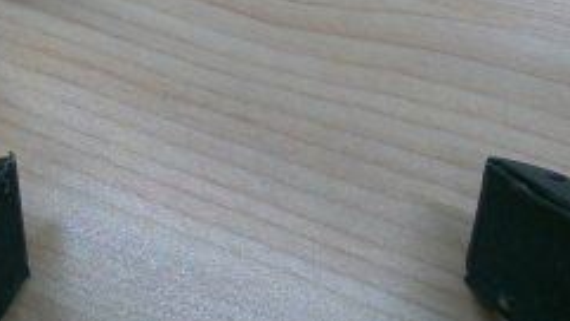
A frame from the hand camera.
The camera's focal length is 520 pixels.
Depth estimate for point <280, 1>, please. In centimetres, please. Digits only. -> 13.1
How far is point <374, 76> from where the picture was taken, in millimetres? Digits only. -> 124
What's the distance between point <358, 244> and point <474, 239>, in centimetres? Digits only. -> 2.1
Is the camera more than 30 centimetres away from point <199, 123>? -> no
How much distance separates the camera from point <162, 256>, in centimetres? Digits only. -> 9.8
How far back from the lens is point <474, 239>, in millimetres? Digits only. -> 93
